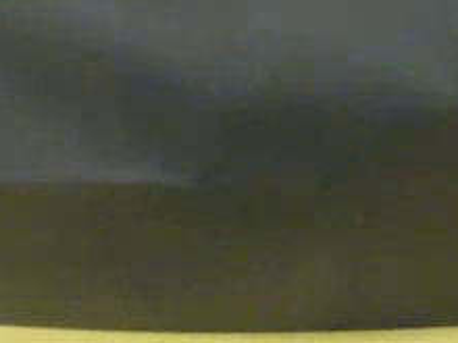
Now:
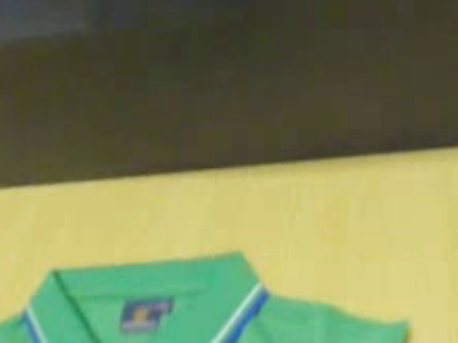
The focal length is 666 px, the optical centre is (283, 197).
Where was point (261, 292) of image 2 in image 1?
out of view
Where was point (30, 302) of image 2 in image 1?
out of view
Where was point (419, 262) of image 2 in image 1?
out of view
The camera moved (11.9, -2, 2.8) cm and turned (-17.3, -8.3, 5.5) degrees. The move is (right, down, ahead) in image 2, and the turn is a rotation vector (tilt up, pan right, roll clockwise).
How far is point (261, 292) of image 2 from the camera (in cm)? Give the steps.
Match in image 1: out of view, so can't triangulate
Depth: about 43.5 cm
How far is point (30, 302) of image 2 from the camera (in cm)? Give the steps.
Match in image 1: out of view, so can't triangulate
Depth: about 46.1 cm
